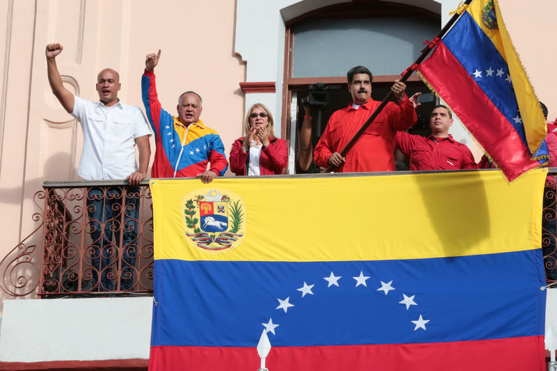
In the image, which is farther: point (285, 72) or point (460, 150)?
point (285, 72)

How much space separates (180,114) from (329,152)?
1.48 metres

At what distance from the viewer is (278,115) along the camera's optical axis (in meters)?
17.3

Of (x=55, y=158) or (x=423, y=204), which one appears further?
(x=55, y=158)

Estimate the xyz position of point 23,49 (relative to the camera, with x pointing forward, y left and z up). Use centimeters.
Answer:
(1756, 261, 139)

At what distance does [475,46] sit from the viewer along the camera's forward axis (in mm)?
13607

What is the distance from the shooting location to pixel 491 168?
45.1 feet

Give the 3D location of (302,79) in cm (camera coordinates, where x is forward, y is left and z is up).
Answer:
(1764, -25, 109)

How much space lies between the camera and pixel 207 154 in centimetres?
1516

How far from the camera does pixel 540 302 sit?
1319 centimetres

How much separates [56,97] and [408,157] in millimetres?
3703

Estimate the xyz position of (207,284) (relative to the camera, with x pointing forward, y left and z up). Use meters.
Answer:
(13.73, 0.56, -0.79)

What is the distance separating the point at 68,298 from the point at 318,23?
521 cm

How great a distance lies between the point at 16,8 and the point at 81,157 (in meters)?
2.88

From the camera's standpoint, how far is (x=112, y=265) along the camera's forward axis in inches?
564

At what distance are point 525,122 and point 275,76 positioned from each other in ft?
15.0

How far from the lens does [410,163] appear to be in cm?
1488

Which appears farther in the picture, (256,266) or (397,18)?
(397,18)

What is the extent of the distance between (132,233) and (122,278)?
0.40 meters

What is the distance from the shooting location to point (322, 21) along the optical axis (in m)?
18.1

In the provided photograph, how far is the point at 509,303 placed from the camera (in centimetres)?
1320
